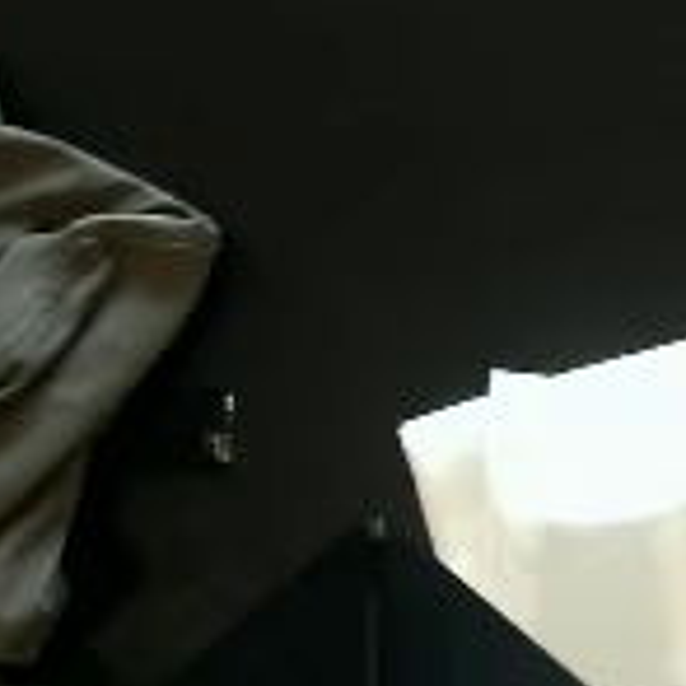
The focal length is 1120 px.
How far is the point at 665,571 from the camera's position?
0.392 m

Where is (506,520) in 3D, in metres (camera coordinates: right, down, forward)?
(0.060, 0.065, 0.411)

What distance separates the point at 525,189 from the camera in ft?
1.386

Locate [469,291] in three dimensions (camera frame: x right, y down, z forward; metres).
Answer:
(0.048, -0.019, 0.426)

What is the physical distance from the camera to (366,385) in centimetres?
43.5

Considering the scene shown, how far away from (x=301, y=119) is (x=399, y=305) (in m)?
0.086

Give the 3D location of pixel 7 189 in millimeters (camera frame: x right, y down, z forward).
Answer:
(-142, -65, 477)

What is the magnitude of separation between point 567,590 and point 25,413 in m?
0.219

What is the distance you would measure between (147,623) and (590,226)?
0.235m

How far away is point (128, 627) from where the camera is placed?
1.497ft

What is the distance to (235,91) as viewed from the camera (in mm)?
460

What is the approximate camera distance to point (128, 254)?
44.8 cm

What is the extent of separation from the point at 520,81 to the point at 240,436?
17.6 cm

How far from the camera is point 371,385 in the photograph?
434 millimetres

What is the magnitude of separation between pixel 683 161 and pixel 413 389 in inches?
5.13

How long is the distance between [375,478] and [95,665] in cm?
14.2

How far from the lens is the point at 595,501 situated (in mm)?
402

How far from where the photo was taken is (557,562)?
1.322 feet
